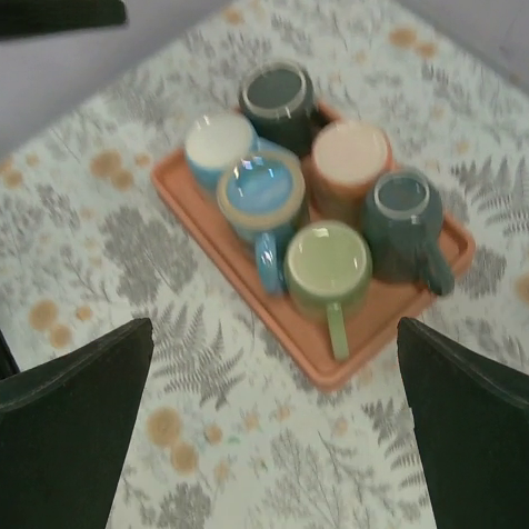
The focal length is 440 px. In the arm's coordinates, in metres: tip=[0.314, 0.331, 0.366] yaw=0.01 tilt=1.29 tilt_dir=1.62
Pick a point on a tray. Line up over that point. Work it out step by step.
Tray: pixel (371, 328)
Where the gripper would land: (324, 418)
Error right in the picture ~ 0.055 m
Error up in the picture ~ 0.088 m
Picture right, in the arm's axes = (cos(yaw), sin(yaw)) = (cos(0.01), sin(0.01)) = (1.000, 0.010)
Picture up, in the arm's axes = (-sin(yaw), cos(yaw)) = (-0.010, 1.000)
Move = error right * picture right + error up * picture up = 0.055 * (1.000, 0.010) + 0.088 * (-0.010, 1.000) = (0.054, 0.089) m
Target = tip + move = (0.314, 0.331) + (0.054, 0.089) = (0.368, 0.420) m
Length of the move = sqrt(0.054**2 + 0.089**2) = 0.104 m
Lined up before the move (within 0.02 m)? 0.104 >= 0.02, so no
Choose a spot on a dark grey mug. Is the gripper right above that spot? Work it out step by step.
Dark grey mug: pixel (403, 213)
Where the gripper would land: (324, 418)
Error right in the picture ~ 0.082 m
Error up in the picture ~ 0.153 m
Picture right, in the arm's axes = (cos(yaw), sin(yaw)) = (cos(0.01), sin(0.01)) = (1.000, 0.010)
Picture up, in the arm's axes = (-sin(yaw), cos(yaw)) = (-0.010, 1.000)
Move = error right * picture right + error up * picture up = 0.082 * (1.000, 0.010) + 0.153 * (-0.010, 1.000) = (0.080, 0.154) m
Target = tip + move = (0.314, 0.331) + (0.080, 0.154) = (0.394, 0.485) m
Length of the move = sqrt(0.080**2 + 0.154**2) = 0.174 m
Lined up (within 0.02 m)? 0.174 >= 0.02, so no
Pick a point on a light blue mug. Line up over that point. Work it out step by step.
Light blue mug: pixel (262, 191)
Where the gripper would land: (324, 418)
Error right in the picture ~ -0.041 m
Error up in the picture ~ 0.187 m
Picture right, in the arm's axes = (cos(yaw), sin(yaw)) = (cos(0.01), sin(0.01)) = (1.000, 0.010)
Picture up, in the arm's axes = (-sin(yaw), cos(yaw)) = (-0.010, 1.000)
Move = error right * picture right + error up * picture up = -0.041 * (1.000, 0.010) + 0.187 * (-0.010, 1.000) = (-0.043, 0.187) m
Target = tip + move = (0.314, 0.331) + (-0.043, 0.187) = (0.271, 0.518) m
Length of the move = sqrt((-0.043)**2 + 0.187**2) = 0.192 m
Lined up before the move (within 0.02 m)? 0.192 >= 0.02, so no
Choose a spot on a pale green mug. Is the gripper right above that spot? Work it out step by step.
Pale green mug: pixel (327, 261)
Where the gripper would land: (324, 418)
Error right in the picture ~ 0.013 m
Error up in the picture ~ 0.127 m
Picture right, in the arm's axes = (cos(yaw), sin(yaw)) = (cos(0.01), sin(0.01)) = (1.000, 0.010)
Picture up, in the arm's axes = (-sin(yaw), cos(yaw)) = (-0.010, 1.000)
Move = error right * picture right + error up * picture up = 0.013 * (1.000, 0.010) + 0.127 * (-0.010, 1.000) = (0.012, 0.127) m
Target = tip + move = (0.314, 0.331) + (0.012, 0.127) = (0.326, 0.458) m
Length of the move = sqrt(0.012**2 + 0.127**2) = 0.128 m
Lined up (within 0.02 m)? 0.128 >= 0.02, so no
